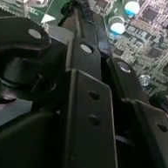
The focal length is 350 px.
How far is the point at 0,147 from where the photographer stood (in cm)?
7.5

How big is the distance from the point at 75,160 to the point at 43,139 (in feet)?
0.049

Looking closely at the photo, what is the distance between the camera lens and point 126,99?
11.0 centimetres

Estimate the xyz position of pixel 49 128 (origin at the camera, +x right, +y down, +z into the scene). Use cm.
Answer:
(-0.9, 1.1, 8.8)

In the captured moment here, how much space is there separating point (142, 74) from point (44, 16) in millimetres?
72

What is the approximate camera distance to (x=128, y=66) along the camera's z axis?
13.3 cm

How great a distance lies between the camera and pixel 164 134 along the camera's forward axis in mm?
97

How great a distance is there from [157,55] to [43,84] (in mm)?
115

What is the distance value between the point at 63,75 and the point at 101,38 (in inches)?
1.73

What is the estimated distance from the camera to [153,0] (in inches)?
7.42

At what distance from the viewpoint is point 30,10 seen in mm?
195

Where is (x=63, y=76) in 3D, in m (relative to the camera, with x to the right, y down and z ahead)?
(-0.006, -0.003, 0.106)

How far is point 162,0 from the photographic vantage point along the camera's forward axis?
0.618 ft

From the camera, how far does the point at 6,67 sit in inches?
4.27

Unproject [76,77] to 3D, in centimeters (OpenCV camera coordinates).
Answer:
(-0.2, -0.2, 10.0)

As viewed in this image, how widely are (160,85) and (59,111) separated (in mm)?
149

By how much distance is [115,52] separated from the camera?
0.702 ft
